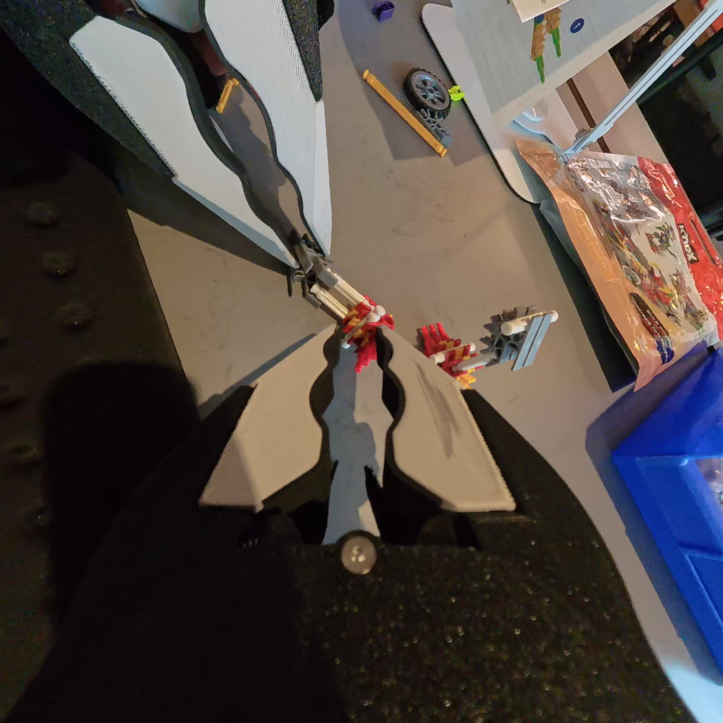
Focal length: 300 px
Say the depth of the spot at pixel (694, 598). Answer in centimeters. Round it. 21 cm.
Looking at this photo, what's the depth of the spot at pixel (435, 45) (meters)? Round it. 0.29 m.
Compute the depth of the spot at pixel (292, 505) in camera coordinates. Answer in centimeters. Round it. 7 cm.
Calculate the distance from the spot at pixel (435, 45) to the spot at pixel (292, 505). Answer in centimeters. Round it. 41 cm.
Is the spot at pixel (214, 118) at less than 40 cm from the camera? Yes.
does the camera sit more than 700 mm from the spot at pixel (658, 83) Yes.
